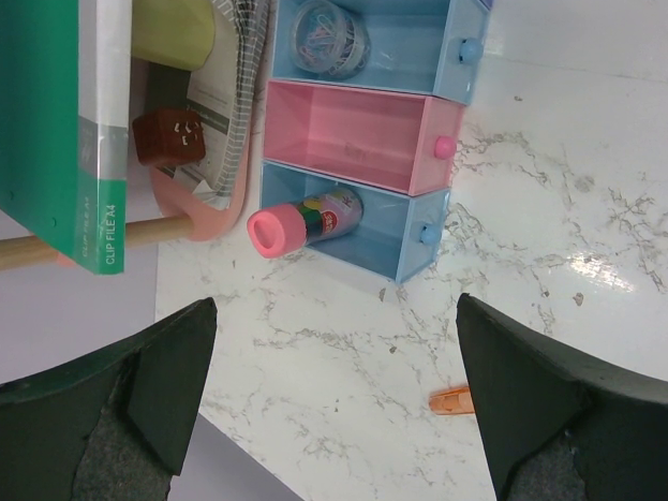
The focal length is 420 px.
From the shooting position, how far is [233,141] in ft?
1.553

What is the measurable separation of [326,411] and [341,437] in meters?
0.036

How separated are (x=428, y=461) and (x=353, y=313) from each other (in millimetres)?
180

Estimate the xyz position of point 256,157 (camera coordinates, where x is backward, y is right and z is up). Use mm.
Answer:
(-513, -94, 113)

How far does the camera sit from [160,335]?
0.106 meters

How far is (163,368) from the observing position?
0.106 meters

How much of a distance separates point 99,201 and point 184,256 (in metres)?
0.308

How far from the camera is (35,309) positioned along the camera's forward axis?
0.556m

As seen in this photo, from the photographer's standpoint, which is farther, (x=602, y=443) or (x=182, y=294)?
(x=182, y=294)

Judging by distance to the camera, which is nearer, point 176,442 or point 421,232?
point 176,442

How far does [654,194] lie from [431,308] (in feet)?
0.673

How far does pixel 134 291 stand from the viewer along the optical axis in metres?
0.670

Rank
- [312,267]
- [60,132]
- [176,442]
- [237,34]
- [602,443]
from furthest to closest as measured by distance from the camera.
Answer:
[312,267], [237,34], [60,132], [176,442], [602,443]

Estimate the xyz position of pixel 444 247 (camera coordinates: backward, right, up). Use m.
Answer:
(-0.398, 0.105, 0.003)

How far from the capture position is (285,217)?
35.0 cm

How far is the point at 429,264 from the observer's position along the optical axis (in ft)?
1.312

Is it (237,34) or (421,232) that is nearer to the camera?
(421,232)

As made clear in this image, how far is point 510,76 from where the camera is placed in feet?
1.107

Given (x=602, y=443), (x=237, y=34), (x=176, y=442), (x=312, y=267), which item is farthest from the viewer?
(x=312, y=267)

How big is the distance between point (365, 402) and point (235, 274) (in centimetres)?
24.1

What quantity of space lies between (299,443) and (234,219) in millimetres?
313

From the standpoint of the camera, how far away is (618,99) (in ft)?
0.983

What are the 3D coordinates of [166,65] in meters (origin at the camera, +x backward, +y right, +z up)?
(-0.516, -0.205, 0.227)
